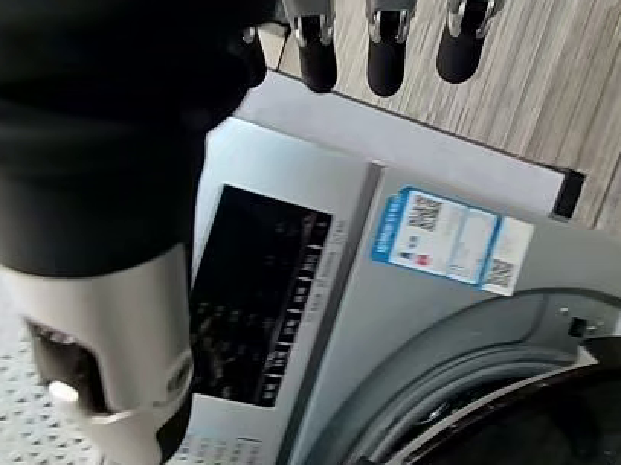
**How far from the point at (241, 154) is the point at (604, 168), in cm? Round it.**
It comes to 85 cm.

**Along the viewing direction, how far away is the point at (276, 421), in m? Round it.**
0.39 m.

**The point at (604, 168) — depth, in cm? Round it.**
92 cm from the camera.

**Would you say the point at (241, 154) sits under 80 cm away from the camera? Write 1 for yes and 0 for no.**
1

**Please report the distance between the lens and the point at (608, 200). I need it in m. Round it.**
It's about 0.89 m away.

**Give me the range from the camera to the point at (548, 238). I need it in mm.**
Roughly 388 mm from the viewpoint.

